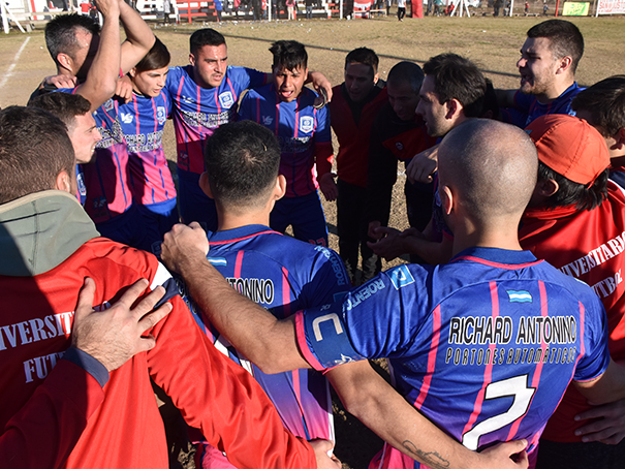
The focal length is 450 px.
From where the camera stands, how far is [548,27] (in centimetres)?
445

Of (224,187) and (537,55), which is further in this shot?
(537,55)

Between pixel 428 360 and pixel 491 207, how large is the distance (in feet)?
2.06

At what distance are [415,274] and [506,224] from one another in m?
0.43

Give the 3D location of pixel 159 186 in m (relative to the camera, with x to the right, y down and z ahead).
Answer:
(-1.67, -0.52, 4.94)

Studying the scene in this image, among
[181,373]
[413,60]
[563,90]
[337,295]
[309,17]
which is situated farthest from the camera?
[309,17]

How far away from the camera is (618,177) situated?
2.39m

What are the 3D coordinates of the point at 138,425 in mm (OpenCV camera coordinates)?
(-633, 696, 1656)

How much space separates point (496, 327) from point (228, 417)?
105cm

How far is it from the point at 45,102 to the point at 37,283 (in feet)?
6.70

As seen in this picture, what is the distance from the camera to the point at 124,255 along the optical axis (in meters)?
1.72

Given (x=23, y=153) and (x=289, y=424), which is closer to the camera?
(x=23, y=153)

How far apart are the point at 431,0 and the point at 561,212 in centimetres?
3942

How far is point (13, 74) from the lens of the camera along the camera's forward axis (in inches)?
611

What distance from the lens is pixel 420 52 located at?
19.1 meters

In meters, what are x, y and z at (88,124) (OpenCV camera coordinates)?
(-1.57, -0.77, 3.18)

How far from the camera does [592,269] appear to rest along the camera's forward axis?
2056 millimetres

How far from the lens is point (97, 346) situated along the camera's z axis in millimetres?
1492

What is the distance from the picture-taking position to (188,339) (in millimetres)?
1732

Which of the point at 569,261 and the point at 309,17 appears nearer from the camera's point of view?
the point at 569,261

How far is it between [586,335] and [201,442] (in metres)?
1.77

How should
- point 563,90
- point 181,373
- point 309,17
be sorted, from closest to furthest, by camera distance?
point 181,373 → point 563,90 → point 309,17

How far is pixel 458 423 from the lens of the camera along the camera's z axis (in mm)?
1749
